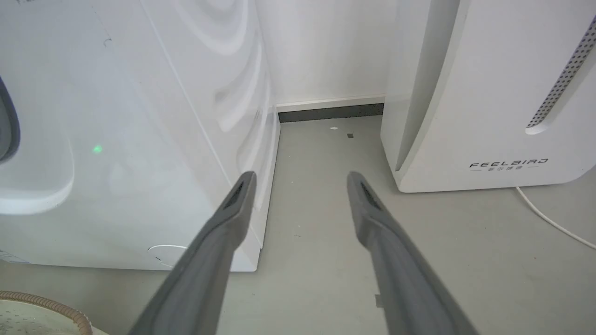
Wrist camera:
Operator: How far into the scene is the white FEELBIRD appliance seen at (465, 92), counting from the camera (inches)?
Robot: Roughly 12.6 inches
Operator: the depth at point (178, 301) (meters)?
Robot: Roughly 0.054 meters
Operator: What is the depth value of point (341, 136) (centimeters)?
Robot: Roughly 70.9 centimeters
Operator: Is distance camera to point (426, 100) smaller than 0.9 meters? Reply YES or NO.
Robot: YES
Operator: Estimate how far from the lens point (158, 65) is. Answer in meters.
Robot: Roughly 0.188 meters
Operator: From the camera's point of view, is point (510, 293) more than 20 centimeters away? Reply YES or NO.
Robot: YES
